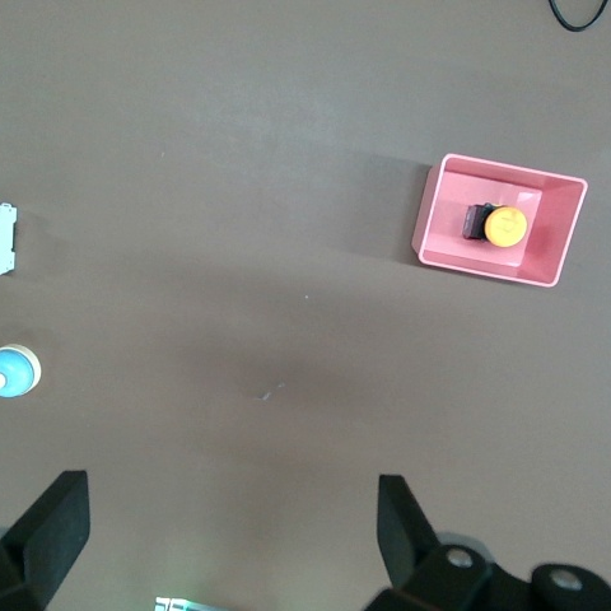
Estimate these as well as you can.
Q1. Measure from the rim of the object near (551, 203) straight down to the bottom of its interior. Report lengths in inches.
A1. 2.7

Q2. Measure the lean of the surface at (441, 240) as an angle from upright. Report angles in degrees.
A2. 89

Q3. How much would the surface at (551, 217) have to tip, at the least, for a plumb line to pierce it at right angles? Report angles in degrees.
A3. 86

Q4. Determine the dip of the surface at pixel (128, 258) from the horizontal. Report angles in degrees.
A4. 0

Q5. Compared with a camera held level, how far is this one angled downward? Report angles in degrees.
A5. 78

